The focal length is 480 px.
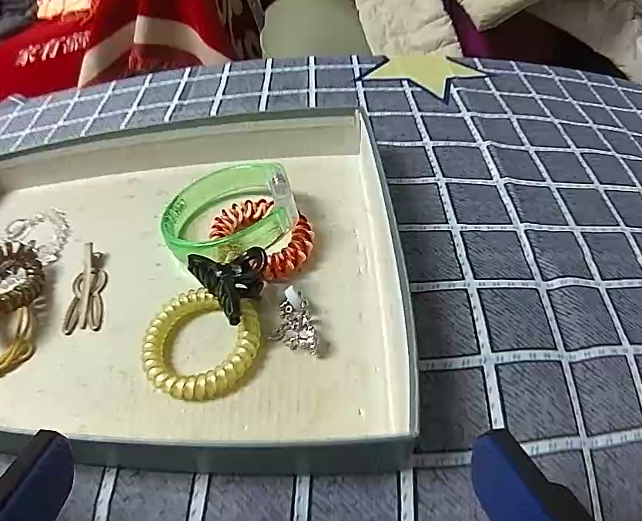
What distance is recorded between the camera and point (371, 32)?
605 millimetres

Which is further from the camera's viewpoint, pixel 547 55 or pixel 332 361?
pixel 547 55

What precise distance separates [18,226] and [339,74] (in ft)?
0.949

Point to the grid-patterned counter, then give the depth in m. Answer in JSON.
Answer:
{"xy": [591, 313], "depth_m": 0.211}

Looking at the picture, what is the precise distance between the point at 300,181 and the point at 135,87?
23.9 cm

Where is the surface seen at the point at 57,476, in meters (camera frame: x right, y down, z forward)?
(-0.058, 0.048, 0.086)

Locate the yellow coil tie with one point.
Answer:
[199, 349]

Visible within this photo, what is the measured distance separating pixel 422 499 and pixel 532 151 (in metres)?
0.253

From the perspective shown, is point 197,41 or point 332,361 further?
point 197,41

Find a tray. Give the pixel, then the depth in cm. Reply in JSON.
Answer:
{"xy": [252, 455], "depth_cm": 14.6}

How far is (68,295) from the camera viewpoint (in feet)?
0.752

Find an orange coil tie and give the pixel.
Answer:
[283,244]

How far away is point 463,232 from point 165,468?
7.53 inches

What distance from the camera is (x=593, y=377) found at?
188 mm

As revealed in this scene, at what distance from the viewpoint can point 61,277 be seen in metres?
0.239

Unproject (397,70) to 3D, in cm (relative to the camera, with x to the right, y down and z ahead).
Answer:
(7.1, -17.1, 40.0)

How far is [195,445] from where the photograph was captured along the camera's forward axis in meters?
0.140

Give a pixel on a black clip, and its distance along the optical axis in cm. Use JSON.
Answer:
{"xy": [229, 275], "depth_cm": 20.2}

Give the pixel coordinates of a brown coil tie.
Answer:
(1, 282)

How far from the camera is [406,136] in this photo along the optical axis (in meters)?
0.325

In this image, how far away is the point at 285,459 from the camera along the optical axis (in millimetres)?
150

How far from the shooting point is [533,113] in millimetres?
353

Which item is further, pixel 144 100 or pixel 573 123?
pixel 144 100
